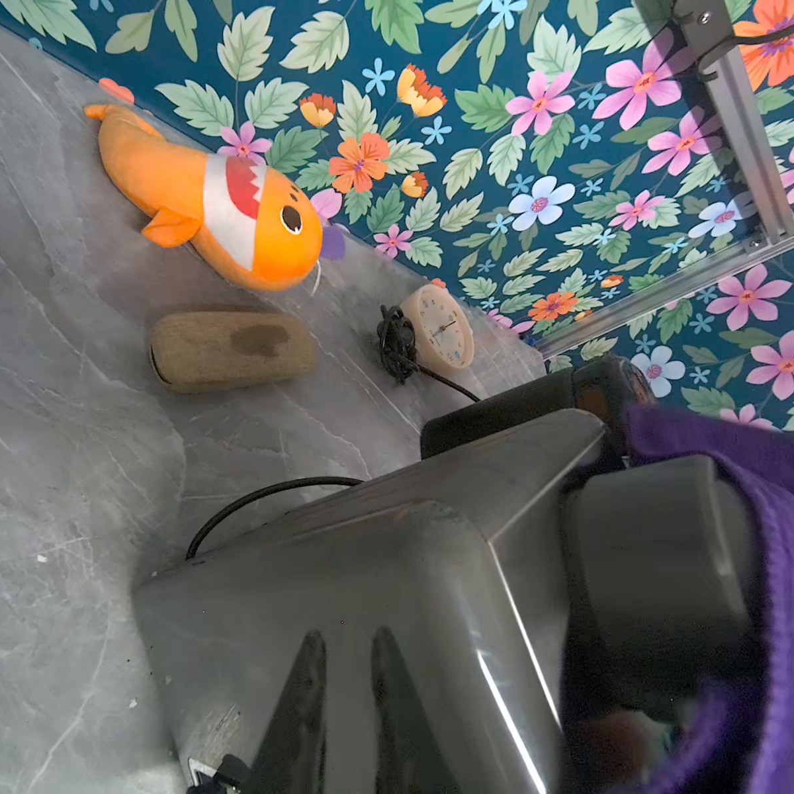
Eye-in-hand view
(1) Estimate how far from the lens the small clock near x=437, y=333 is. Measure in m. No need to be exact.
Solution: 0.62 meters
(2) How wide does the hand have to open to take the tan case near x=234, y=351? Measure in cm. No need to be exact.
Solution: 7 centimeters
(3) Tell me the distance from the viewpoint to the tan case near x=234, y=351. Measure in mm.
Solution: 380 millimeters
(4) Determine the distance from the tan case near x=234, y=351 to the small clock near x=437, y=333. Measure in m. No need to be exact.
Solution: 0.32 meters
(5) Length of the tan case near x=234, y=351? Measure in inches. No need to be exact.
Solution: 6 inches
